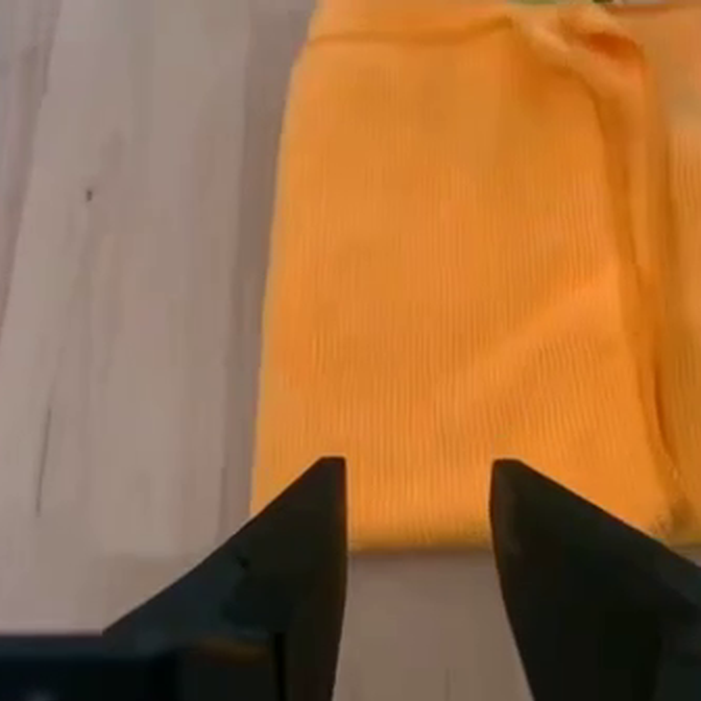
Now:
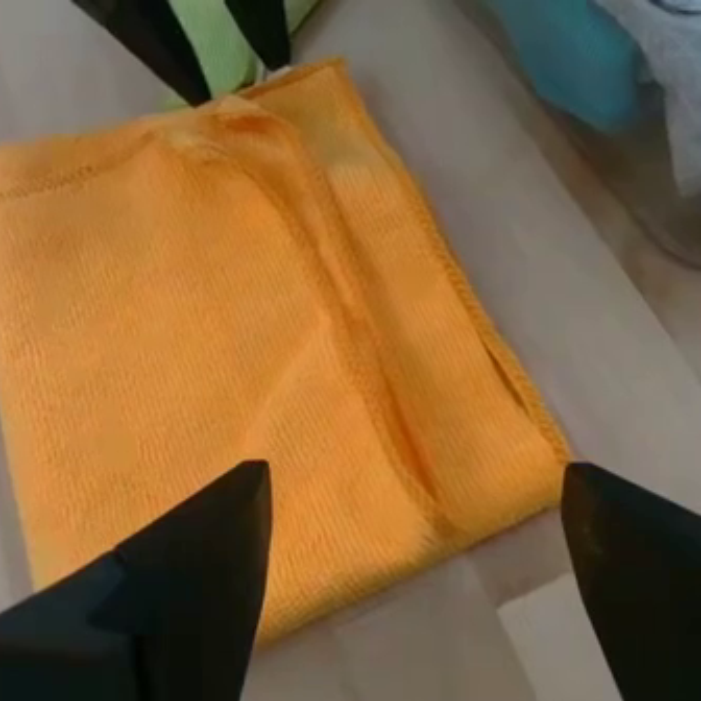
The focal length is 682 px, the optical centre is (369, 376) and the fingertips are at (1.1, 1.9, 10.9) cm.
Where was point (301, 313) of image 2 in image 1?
[591, 254]
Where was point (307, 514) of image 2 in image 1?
[541, 446]
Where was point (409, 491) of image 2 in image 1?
[659, 467]
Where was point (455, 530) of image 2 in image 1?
[690, 524]
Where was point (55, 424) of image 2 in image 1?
[319, 272]
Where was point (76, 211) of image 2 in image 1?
[403, 75]
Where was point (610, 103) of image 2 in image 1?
out of view
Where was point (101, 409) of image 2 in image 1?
[365, 274]
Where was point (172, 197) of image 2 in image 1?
[501, 93]
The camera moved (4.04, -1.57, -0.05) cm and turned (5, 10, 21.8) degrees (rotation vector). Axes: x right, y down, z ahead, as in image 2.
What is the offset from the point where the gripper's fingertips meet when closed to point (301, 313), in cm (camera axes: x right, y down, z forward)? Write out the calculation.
Same point in image 1: (591, 254)
Lens distortion: small
With the camera's turn undone = (591, 254) rotated by (-5, -10, -21.8) degrees = (419, 268)
Shift in x = 419 - 301 = 118 px
Pixels from centre = 419 - 369 = 50 px
Depth = (focal length × move right - pixels from centre × move ahead) / shift = (682 × 4.04 - 50 × (-0.05)) / 118 = (2755.28 - (-2.5)) / 118 = 2757.78 / 118 = 23.4 cm
Right of the camera = (x - centre x) × depth / focal length = (301 - 369) × 23.4 / 682 = -2.3 cm
Down from the camera = (y - centre y) × depth / focal length = (313 - 376) × 23.4 / 682 = -2.2 cm
From the fingertips = (right, down, depth) - fingertips = (-2.3, -2.2, 23.4) - (1.1, 1.9, 10.9) = (-3.4, -4.1, 12.5) cm
Would closing now pinch that exact spot? no
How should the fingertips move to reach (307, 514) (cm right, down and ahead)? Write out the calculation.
Same point in image 1: (541, 446)
Lens distortion: small
With the camera's turn undone = (541, 446) rotated by (-5, -10, -21.8) degrees = (446, 457)
Shift in x = 446 - 307 = 139 px
Pixels from centre = 446 - 369 = 77 px
Depth = (focal length × move right - pixels from centre × move ahead) / shift = (682 × 4.04 - 77 × (-0.05)) / 139 = (2755.28 - (-3.85)) / 139 = 2759.13 / 139 = 19.8 cm
Right of the camera = (x - centre x) × depth / focal length = (307 - 369) × 19.8 / 682 = -1.8 cm
Down from the camera = (y - centre y) × depth / focal length = (514 - 376) × 19.8 / 682 = 4.0 cm
From the fingertips = (right, down, depth) - fingertips = (-1.8, 4.0, 19.8) - (1.1, 1.9, 10.9) = (-2.9, 2.1, 8.9) cm
Would closing now pinch that exact spot? no
